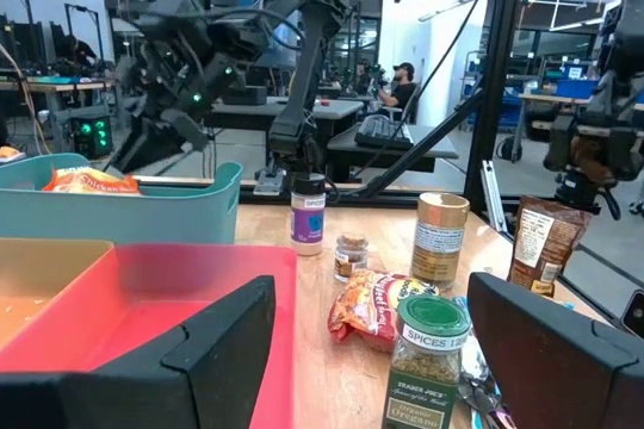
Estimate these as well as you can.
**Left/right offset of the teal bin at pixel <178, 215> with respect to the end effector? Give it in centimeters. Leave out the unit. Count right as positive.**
-16.8

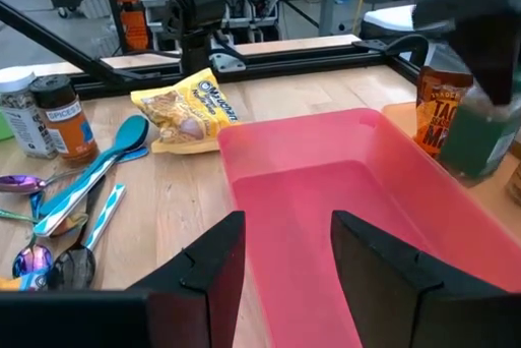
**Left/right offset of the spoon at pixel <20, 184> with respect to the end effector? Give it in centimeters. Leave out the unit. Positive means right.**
-27.2

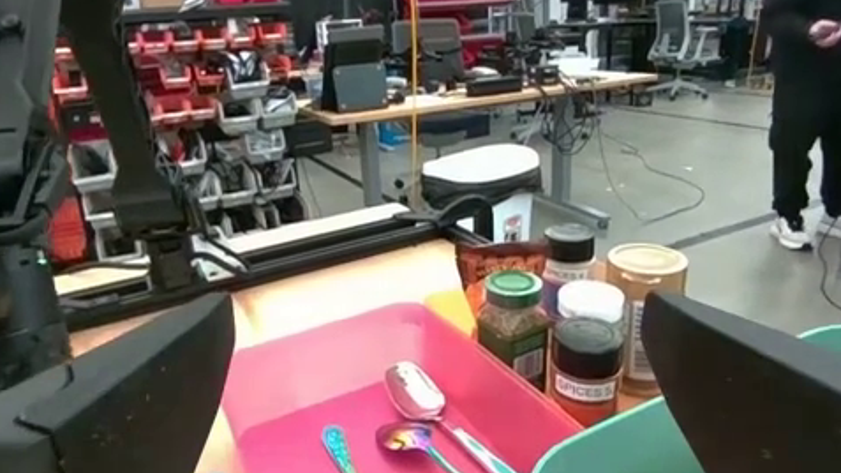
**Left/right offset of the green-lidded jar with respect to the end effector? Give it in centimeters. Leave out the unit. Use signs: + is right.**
8.5

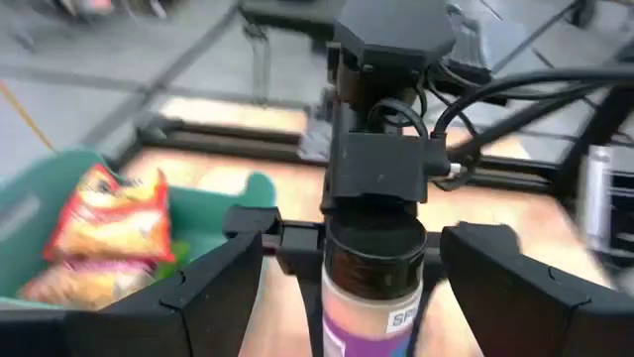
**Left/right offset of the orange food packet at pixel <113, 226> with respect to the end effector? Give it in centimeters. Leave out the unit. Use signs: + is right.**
-23.1

